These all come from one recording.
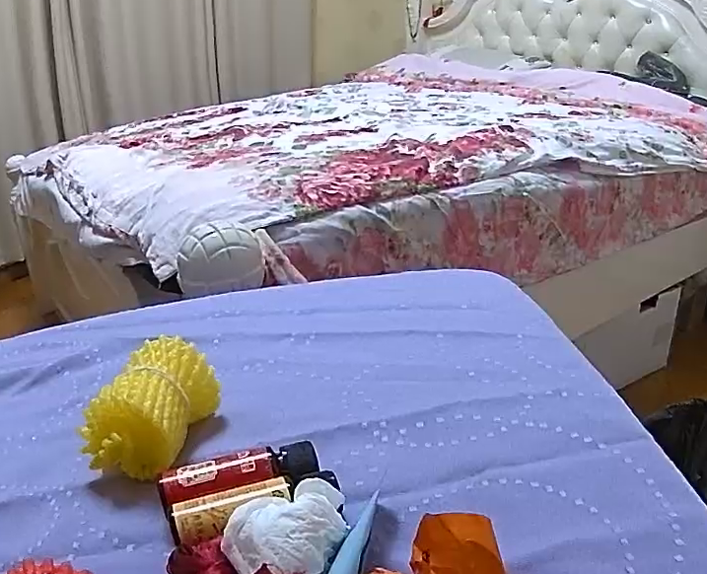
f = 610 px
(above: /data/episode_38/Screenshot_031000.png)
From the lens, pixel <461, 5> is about 265.0 cm away.
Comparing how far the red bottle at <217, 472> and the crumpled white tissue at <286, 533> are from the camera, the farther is the red bottle.
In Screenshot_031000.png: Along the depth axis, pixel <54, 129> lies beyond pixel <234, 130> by 119.9 cm.
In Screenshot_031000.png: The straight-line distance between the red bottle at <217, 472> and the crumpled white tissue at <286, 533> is 6.6 cm.
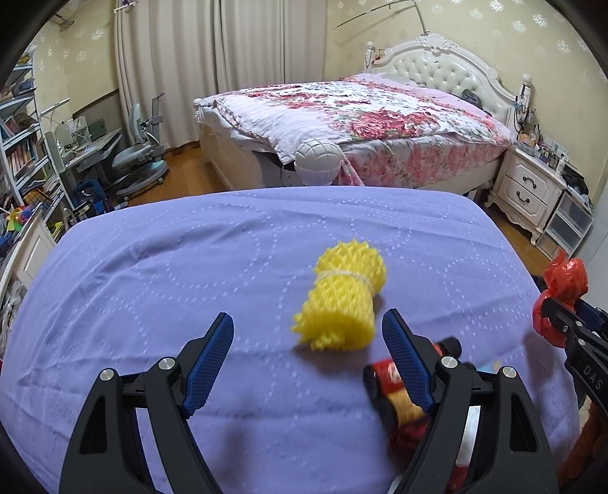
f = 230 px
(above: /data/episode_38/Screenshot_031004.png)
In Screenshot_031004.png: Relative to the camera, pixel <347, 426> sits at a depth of 11.4 cm.
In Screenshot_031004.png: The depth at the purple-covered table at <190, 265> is 20.8 cm.
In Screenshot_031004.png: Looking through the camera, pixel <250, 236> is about 23.4 cm away.
